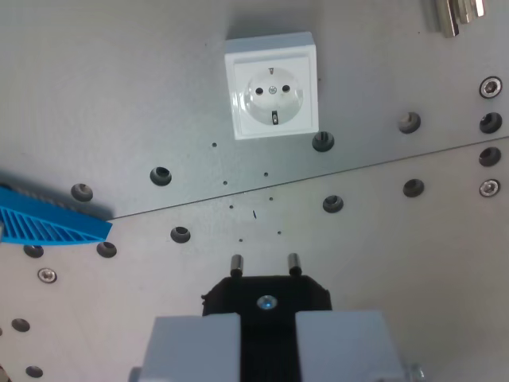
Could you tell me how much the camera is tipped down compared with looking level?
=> roughly 63°
